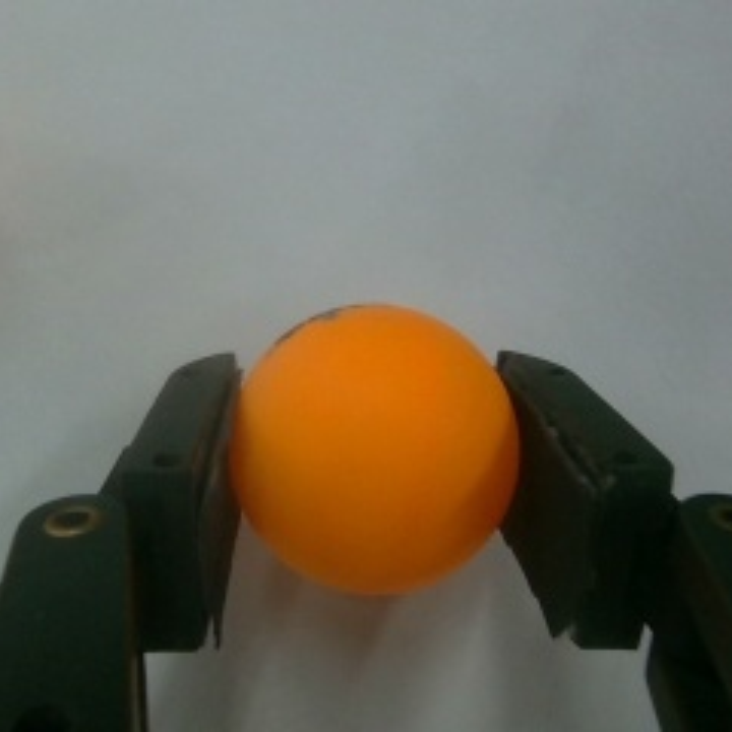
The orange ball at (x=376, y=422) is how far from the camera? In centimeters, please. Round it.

7

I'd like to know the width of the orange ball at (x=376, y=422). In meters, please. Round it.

0.03

